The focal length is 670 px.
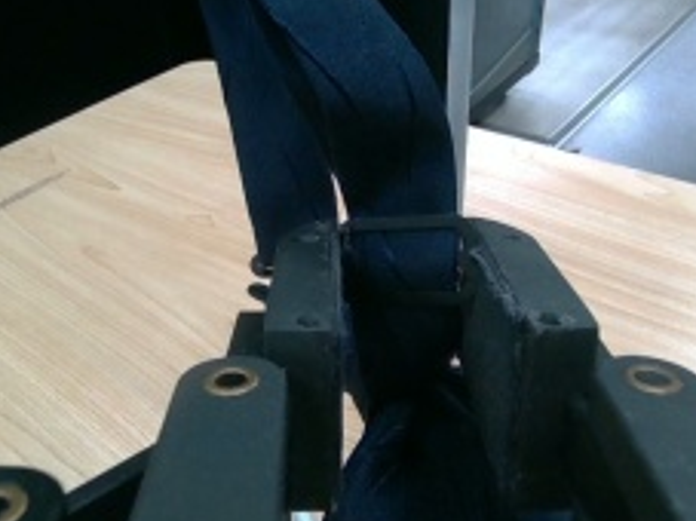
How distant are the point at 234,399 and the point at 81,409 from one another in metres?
0.253

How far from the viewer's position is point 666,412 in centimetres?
6.5

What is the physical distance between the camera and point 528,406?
78 millimetres

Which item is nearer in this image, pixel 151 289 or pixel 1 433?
pixel 1 433

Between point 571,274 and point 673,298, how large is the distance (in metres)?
0.048

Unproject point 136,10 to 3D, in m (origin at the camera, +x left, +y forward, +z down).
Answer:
(0.383, 1.192, -0.453)

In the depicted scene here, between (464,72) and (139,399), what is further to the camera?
(139,399)

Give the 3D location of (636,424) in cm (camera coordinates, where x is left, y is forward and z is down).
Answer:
(-2.7, 6.4, 1.6)

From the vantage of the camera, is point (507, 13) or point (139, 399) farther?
point (507, 13)

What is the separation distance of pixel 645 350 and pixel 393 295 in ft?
0.766

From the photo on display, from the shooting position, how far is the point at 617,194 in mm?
397

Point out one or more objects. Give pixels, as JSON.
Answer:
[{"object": "dark navy fabric strap", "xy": [344, 75]}]

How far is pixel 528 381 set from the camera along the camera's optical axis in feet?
0.250

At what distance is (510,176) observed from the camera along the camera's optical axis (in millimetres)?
419

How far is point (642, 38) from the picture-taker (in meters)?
2.222

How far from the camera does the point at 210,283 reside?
353mm

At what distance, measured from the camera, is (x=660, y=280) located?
33.4 cm

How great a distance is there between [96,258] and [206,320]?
90mm
